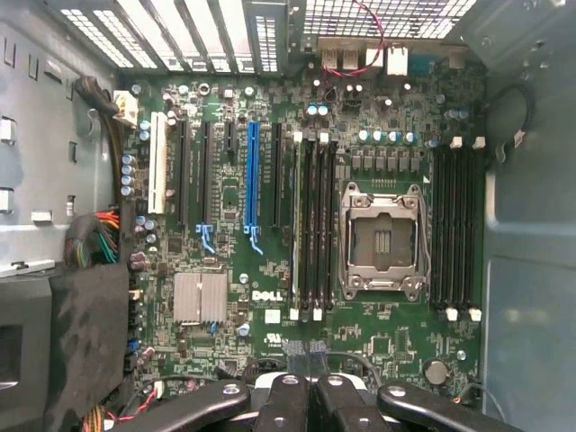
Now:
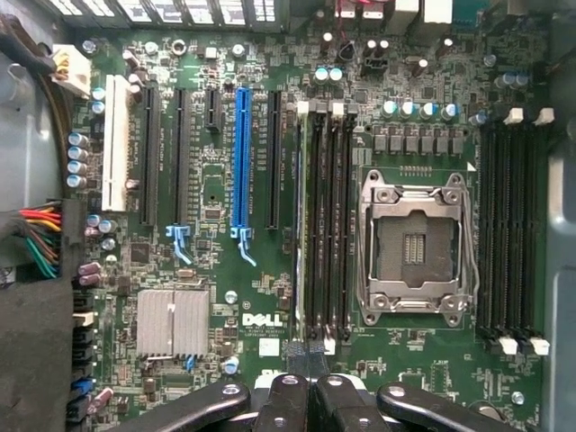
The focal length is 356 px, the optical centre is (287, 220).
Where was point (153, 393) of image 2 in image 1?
[185, 351]
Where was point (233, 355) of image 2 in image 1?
[245, 323]
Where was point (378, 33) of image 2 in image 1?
[355, 78]
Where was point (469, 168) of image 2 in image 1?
[424, 181]
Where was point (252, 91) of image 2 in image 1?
[259, 122]
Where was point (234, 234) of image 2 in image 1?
[246, 231]
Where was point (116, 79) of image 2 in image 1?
[158, 115]
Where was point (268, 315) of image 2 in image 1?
[272, 292]
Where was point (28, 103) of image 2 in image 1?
[97, 135]
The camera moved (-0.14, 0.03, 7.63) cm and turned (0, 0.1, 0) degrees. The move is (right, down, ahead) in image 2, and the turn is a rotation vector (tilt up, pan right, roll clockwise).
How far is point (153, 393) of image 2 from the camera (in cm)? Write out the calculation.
Match in image 1: (185, 351)
Lens distortion: small
With the camera's turn undone = (185, 351) rotated by (0, -0.1, 0) degrees = (184, 351)
Parallax in y = 351 - 393 = -42 px
Pixels from centre = 351 - 220 = 131 px
Depth = (focal length · move down - pixels from centre · move ahead) / parallax = (356 · 0.03 - 131 · 7.63) / (-42) = (10.68 - 999.53) / (-42) = -988.85 / (-42) = 23.5 cm
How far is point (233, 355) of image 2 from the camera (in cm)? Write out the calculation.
Match in image 1: (245, 323)
Lens distortion: small
With the camera's turn undone = (245, 323) rotated by (0, -0.1, 0) degrees = (244, 323)
Parallax in y = 323 - 355 = -32 px
Pixels from centre = 323 - 220 = 103 px
Depth = (focal length · move down - pixels from centre · move ahead) / parallax = (356 · 0.03 - 103 · 7.63) / (-32) = (10.68 - 785.89) / (-32) = -775.21 / (-32) = 24.2 cm
